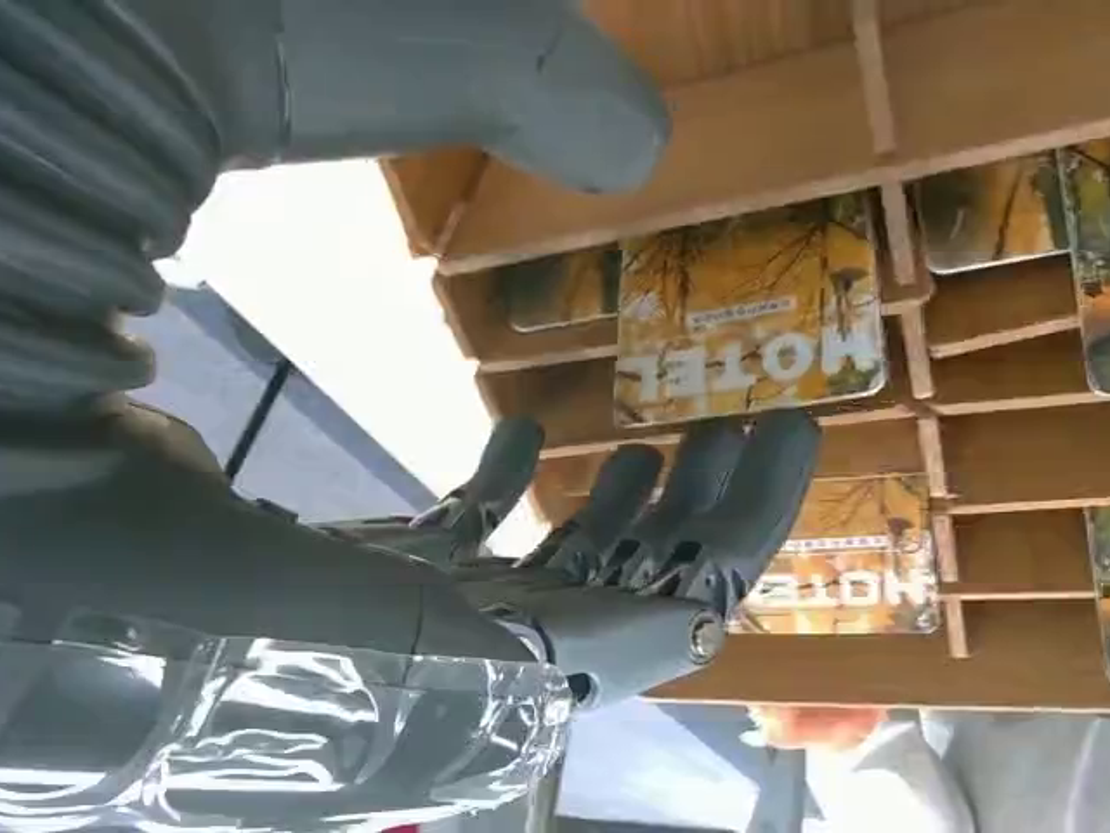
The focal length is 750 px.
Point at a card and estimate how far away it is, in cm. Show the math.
Location: (748, 290)
Opposite edges: (620, 326), (878, 293)
Size in pixels = √((878 - 620)² + (326 - 293)²) = 260 px
Actual size ≈ 5.4 cm
Depth = focal length · actual size / size in pixels = 750 · 5.4 / 260 = 15.6 cm
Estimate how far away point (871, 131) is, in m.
0.142
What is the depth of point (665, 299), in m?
0.163
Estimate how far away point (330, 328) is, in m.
0.307
